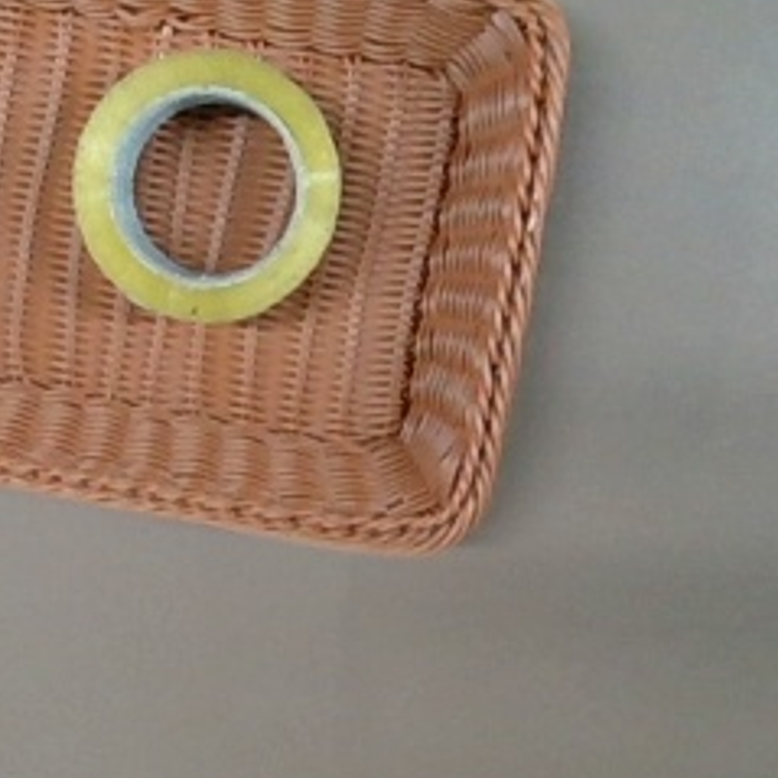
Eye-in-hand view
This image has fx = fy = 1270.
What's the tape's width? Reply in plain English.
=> 11.2 cm wide.
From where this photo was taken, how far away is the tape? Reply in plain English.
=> It's about 52.0 cm away.
